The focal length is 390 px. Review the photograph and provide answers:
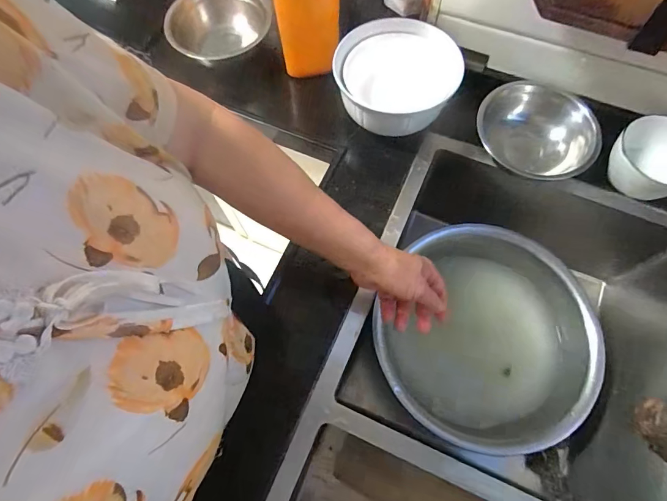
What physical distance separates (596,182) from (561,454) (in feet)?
1.397

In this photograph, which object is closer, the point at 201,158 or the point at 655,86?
the point at 201,158

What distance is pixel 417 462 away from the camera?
0.437 meters

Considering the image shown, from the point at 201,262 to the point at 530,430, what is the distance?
1.701 feet

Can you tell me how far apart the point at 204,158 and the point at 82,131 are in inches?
5.10

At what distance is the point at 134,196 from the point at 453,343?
574 millimetres

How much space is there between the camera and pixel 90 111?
0.805 feet

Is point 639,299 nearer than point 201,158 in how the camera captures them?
No

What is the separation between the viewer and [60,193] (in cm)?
22.1

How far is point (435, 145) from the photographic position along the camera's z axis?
59.1 centimetres

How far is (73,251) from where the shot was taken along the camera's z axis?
228 millimetres

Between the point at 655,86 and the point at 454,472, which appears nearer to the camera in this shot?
the point at 454,472

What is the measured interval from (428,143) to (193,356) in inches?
18.30

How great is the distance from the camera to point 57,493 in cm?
19.2

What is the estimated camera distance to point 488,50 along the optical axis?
0.571m

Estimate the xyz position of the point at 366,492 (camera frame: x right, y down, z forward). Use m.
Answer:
(0.047, 0.340, 0.549)

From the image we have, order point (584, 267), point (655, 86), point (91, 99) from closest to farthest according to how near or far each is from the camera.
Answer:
point (91, 99), point (655, 86), point (584, 267)

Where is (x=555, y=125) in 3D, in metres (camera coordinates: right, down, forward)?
(0.326, -0.183, 0.572)

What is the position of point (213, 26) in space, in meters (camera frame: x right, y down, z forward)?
(-0.209, -0.389, 0.677)

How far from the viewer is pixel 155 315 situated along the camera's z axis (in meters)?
0.266

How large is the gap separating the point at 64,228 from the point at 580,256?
29.88 inches

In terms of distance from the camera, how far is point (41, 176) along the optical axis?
212 mm

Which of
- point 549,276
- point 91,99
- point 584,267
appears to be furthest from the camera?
point 584,267
